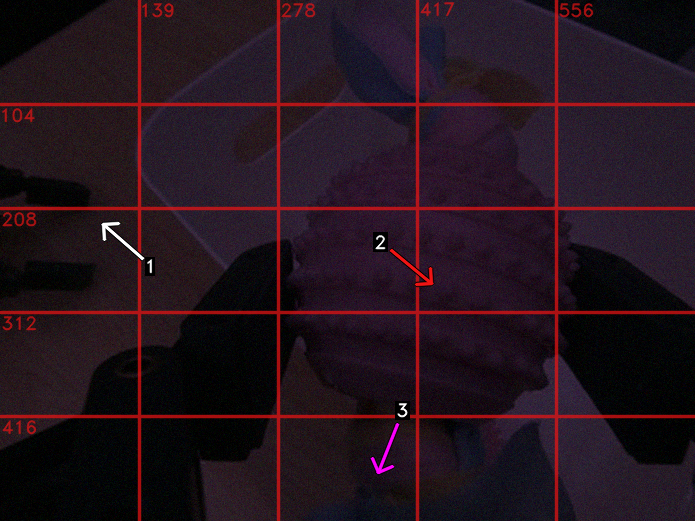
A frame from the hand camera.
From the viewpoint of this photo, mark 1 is 0.38 meters away.
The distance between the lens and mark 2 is 0.07 meters.
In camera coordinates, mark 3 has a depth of 0.08 meters.
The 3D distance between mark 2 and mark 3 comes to 0.03 meters.
